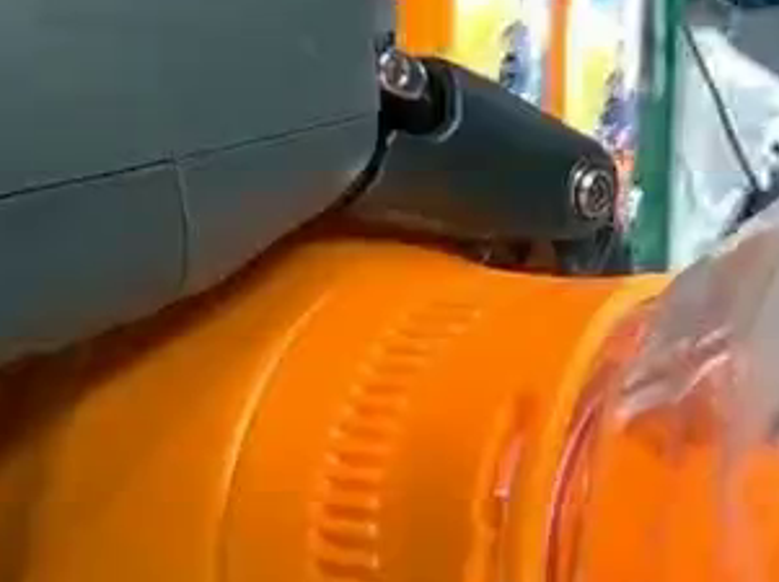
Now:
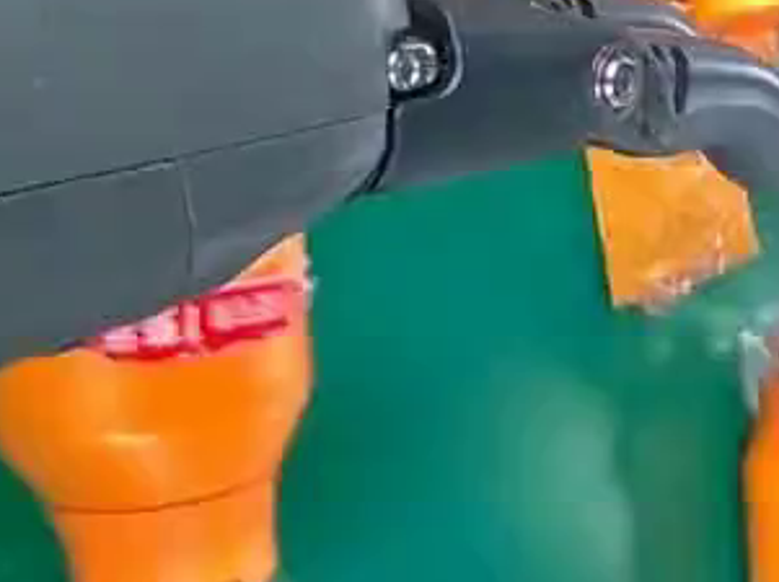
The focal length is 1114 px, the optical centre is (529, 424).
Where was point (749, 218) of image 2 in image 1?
hidden
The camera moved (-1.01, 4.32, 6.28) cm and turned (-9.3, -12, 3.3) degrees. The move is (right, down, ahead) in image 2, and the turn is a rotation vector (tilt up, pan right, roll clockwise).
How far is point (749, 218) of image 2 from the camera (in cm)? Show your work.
Same point in image 1: hidden, so can't triangulate
Depth ≈ 56.0 cm
